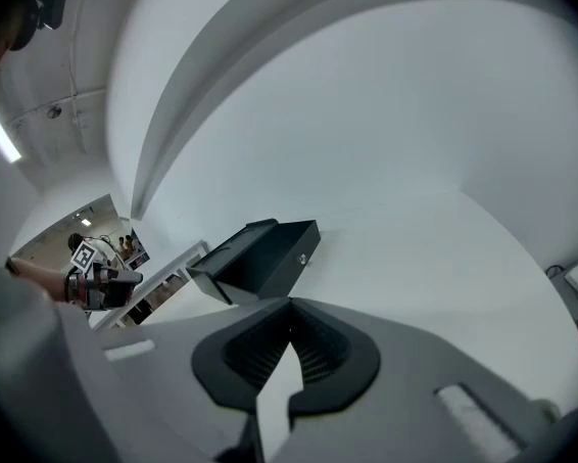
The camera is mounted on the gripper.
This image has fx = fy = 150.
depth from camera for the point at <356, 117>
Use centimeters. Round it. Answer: about 31 cm
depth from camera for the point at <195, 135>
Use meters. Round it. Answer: about 0.60 m
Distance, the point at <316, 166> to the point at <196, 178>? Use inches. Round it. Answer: about 27 in
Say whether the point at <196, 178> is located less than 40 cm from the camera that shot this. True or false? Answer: false
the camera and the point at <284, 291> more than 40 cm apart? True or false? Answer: false
